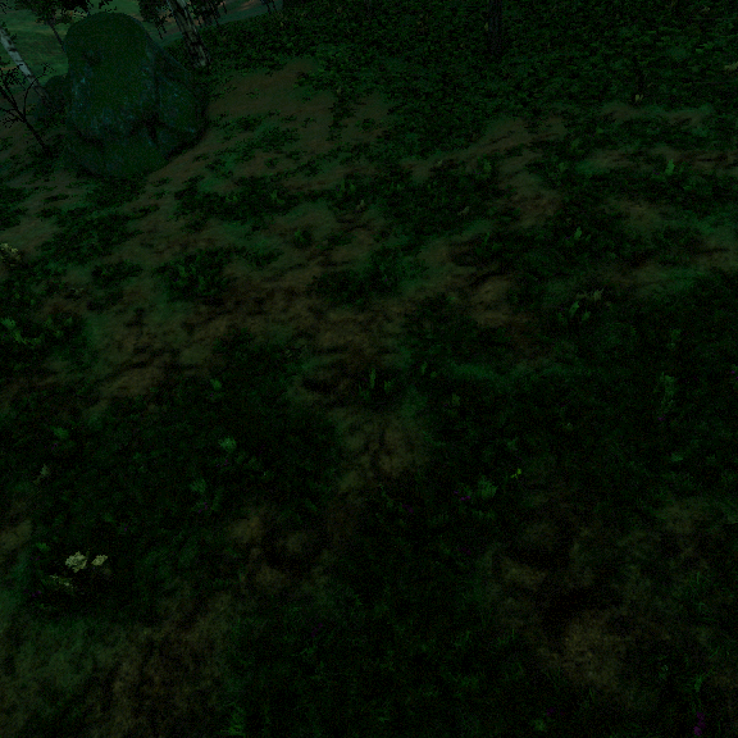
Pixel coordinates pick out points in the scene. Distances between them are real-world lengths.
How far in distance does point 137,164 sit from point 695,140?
64.6 feet

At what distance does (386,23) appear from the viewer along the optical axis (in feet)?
63.8

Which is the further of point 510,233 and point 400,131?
point 400,131

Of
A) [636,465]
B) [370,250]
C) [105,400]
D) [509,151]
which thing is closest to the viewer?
[636,465]

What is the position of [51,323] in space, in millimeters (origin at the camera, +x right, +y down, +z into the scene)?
(-7151, -1027, 9342)

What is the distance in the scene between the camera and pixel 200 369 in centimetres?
831

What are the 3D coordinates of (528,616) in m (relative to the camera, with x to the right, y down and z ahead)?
(1.68, 2.61, 4.30)

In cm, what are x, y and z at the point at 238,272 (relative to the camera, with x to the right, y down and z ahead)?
(-335, -250, 1063)

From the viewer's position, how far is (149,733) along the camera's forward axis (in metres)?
4.22

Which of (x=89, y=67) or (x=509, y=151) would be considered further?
(x=89, y=67)

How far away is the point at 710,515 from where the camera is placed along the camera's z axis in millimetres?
4615

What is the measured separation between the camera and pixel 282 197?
42.4 feet

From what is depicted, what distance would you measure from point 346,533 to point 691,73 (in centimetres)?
1777

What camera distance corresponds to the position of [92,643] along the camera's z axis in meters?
4.95

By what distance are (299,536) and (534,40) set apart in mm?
20255

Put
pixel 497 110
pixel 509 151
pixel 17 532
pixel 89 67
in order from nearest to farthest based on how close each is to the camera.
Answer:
pixel 17 532, pixel 509 151, pixel 497 110, pixel 89 67

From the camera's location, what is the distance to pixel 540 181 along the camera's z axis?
414 inches

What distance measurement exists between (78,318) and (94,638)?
763 cm

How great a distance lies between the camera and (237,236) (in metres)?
12.0

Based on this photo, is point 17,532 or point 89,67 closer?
point 17,532

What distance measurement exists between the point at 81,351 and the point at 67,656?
625 centimetres

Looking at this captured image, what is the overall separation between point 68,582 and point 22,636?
986 millimetres

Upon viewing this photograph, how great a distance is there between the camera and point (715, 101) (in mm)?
11956
